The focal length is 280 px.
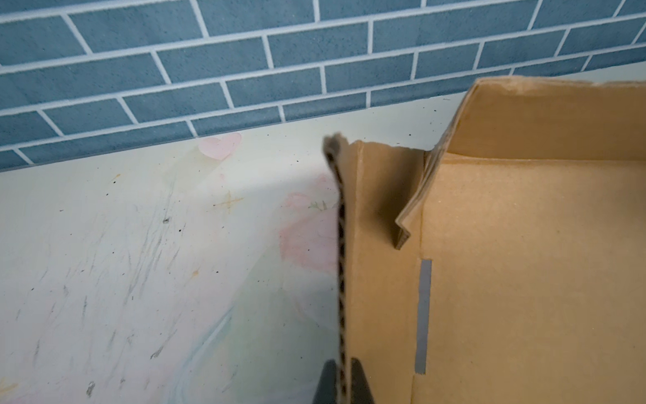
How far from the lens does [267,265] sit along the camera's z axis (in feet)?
0.797

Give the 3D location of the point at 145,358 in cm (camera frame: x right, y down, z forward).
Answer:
(-12.6, 10.5, 20.7)

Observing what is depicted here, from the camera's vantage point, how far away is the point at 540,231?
0.134 metres

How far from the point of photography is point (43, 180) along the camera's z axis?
35.2cm

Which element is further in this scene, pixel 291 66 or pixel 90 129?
pixel 90 129

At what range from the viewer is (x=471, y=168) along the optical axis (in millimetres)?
134

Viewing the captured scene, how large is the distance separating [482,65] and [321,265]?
36.4 cm

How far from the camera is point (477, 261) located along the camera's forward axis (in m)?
0.136

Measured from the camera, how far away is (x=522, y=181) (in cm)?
13.4

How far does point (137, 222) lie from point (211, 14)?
219mm

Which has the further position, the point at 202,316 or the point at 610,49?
the point at 610,49

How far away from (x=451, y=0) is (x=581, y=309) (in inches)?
13.31

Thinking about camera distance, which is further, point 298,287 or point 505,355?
point 298,287

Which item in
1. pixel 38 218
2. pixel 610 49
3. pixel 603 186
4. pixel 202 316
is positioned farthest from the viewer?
pixel 610 49

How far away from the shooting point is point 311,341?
19.8 cm

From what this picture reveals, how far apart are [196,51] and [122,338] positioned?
0.285m

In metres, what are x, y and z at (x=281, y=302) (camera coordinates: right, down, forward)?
(-0.031, 0.074, 0.220)

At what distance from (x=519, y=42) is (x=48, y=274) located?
592 millimetres

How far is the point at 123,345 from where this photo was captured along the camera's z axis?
0.216 metres

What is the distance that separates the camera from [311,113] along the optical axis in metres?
0.413

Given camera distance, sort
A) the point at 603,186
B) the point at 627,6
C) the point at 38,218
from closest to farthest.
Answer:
the point at 603,186, the point at 38,218, the point at 627,6

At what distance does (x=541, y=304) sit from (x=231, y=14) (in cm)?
36.6

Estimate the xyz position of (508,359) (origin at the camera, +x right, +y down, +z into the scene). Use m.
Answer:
(0.096, 0.076, 0.136)
